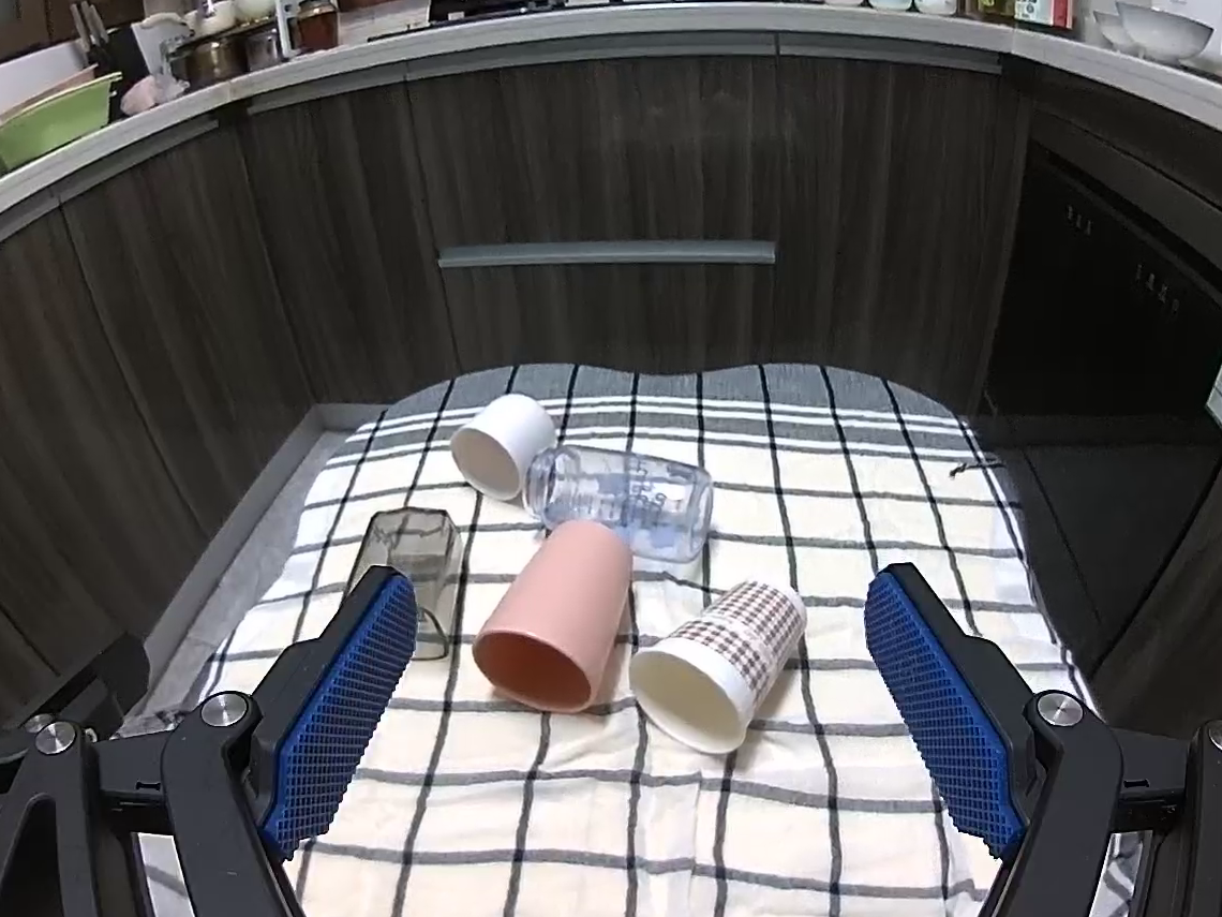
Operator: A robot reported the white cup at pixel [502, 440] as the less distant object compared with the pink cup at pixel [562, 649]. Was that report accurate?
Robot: No.
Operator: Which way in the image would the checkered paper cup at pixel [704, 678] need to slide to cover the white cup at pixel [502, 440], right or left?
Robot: Left.
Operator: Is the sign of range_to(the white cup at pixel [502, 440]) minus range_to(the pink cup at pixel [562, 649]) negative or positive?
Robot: Positive.
